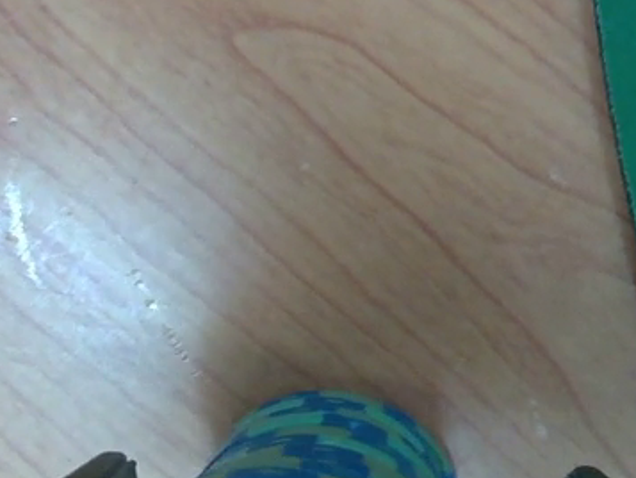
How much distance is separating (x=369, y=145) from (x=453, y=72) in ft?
0.054

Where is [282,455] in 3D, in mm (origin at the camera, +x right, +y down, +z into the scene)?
(-4, 27, 87)

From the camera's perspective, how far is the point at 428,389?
114mm

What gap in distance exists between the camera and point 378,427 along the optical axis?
0.101 m

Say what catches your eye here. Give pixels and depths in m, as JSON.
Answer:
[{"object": "brown wooden tabletop", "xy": [221, 95], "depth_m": 0.108}]

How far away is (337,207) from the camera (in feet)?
0.359

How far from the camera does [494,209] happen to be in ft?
0.353

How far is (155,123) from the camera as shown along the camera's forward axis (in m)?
0.109

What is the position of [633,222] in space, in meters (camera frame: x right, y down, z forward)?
(0.049, -0.003, 0.106)

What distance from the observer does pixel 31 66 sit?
0.358ft

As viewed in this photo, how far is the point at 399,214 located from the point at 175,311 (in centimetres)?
4.0

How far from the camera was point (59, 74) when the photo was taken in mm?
109

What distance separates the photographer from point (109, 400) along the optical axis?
0.118m

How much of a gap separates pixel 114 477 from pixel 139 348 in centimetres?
3.3

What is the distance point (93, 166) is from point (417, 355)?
60 millimetres
